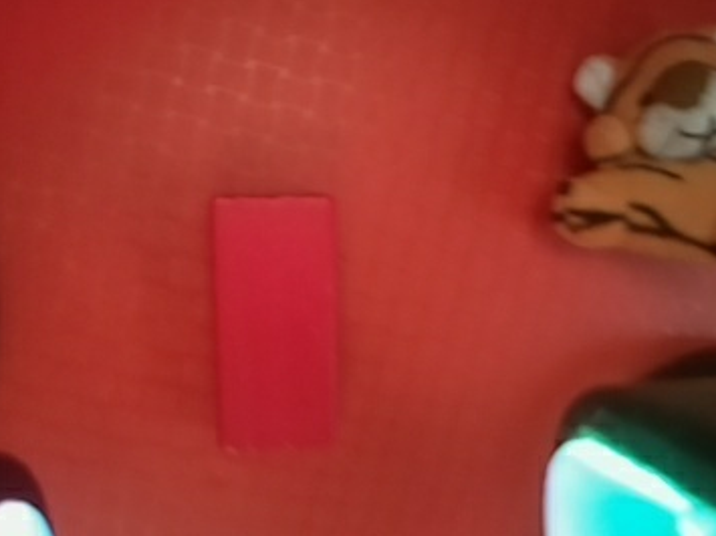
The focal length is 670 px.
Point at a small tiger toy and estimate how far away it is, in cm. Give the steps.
Position in the image: (674, 190)
Endpoints: (673, 256), (707, 28)
Span in pixels = sqrt((707 - 673)**2 + (256 - 28)**2) = 231 px
Physical span ~ 5.4 cm
Distance = focal length * physical span / span in pixels = 670 * 5.4 / 231 = 15.7 cm
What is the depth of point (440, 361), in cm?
17.3
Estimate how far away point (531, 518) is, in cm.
18.6
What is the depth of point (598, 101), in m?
0.159
